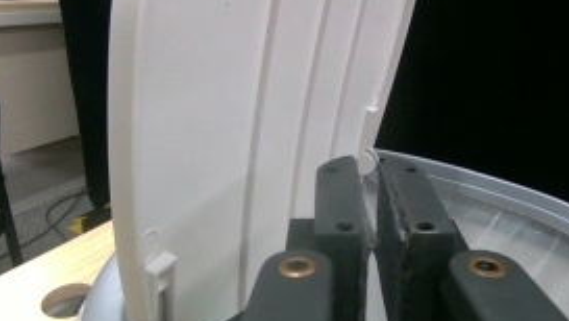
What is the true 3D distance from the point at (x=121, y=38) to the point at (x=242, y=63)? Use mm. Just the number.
38
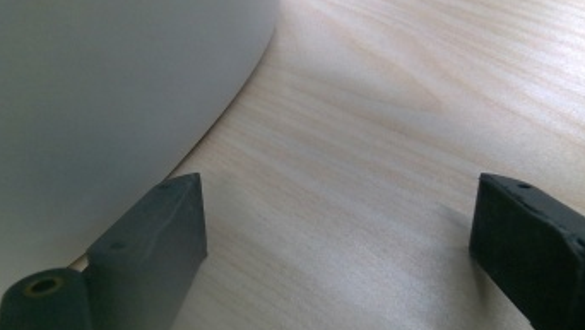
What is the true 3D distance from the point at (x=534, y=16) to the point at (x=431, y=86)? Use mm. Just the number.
65
